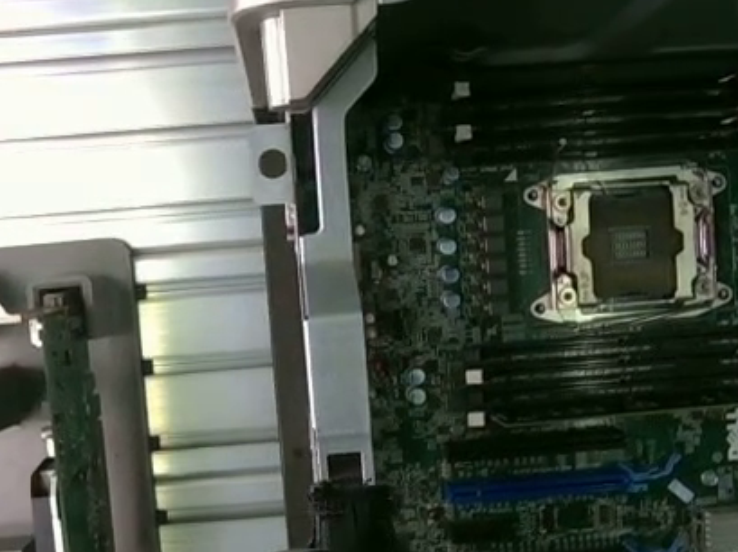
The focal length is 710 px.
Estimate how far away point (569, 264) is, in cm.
35.2
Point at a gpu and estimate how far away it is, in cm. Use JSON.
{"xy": [74, 462], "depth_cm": 30.8}
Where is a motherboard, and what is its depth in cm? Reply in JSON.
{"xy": [603, 408], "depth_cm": 35.3}
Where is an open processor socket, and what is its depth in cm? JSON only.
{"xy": [630, 242], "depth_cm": 35.3}
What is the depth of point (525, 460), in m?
0.357
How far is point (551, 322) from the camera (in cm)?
35.4
